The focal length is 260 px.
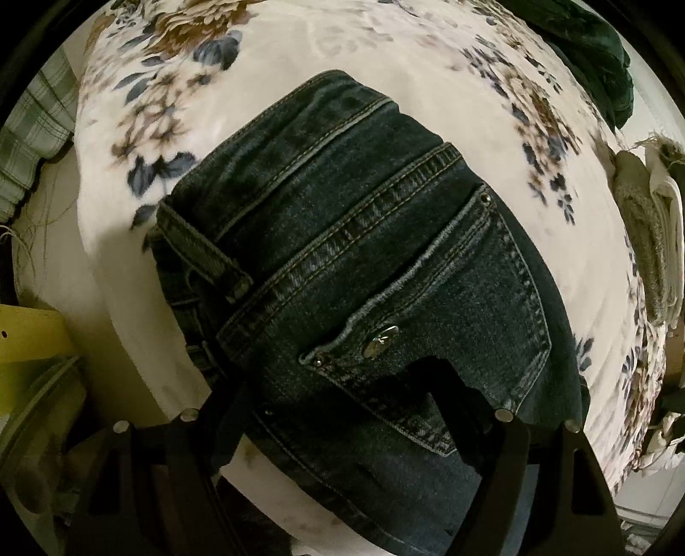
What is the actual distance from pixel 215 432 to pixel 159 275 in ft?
0.214

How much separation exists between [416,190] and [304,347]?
0.253 ft

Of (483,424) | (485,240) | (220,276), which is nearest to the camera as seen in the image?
(483,424)

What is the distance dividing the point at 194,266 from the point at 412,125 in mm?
115

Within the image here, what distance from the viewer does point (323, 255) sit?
0.094 m

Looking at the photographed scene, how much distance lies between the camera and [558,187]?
0.145 metres

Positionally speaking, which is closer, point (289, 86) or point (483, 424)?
point (483, 424)

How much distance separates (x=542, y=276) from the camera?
12.4 centimetres

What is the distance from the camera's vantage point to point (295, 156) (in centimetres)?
9.1

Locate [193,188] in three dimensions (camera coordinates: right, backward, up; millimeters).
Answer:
(-61, -87, 41)

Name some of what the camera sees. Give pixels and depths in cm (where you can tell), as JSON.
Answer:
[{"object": "cream floral blanket", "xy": [300, 56]}, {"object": "plaid cloth", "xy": [39, 141]}, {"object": "jeans", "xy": [351, 274], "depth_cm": 9.6}, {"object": "back pocket", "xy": [454, 317], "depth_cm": 10.8}, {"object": "metal pocket button", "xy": [381, 340], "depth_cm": 10.1}, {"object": "dark green garment", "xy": [600, 64]}]

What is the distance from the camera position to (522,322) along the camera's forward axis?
0.118 metres

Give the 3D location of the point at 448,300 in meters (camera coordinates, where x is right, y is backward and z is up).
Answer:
(0.045, -0.107, -0.005)

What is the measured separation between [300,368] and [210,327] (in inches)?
1.52

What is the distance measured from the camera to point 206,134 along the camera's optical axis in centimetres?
8.7

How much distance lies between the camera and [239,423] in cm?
8.0

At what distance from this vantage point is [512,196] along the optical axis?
0.134m

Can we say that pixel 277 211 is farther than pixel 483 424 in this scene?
Yes
